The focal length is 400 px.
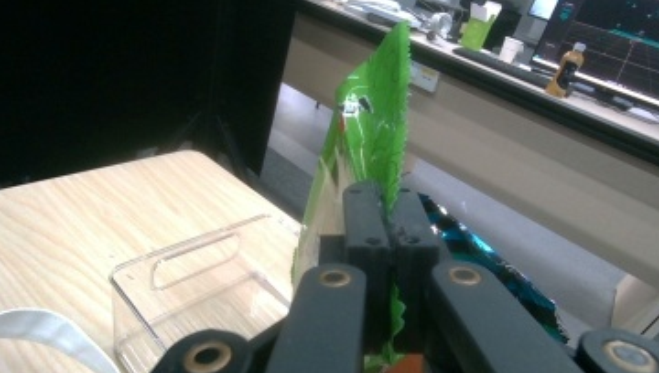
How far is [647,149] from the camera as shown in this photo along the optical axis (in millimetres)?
751

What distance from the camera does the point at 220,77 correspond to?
1402mm

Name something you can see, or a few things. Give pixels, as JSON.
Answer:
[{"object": "clear plastic bin", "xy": [191, 287]}, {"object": "blue chips bag", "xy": [478, 260]}, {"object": "green snack bag", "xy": [365, 139]}]

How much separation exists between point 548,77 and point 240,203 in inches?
53.05

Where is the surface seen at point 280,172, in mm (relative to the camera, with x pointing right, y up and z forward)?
(-225, 64, 1868)

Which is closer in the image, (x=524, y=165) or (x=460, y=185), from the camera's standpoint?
(x=524, y=165)

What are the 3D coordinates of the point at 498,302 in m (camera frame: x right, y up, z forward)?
(0.027, -0.018, 0.062)

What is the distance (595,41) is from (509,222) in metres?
0.94

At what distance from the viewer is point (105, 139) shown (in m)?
1.28

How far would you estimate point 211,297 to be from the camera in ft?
1.25

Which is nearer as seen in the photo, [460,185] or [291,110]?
[460,185]

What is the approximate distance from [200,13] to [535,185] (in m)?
1.26

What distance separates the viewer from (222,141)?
149.7 cm

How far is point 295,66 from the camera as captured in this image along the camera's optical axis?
1.82 meters

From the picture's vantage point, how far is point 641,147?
2.476 feet

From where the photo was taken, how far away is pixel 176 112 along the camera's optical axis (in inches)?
55.40

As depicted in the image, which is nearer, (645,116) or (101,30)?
(101,30)

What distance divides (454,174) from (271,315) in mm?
1268
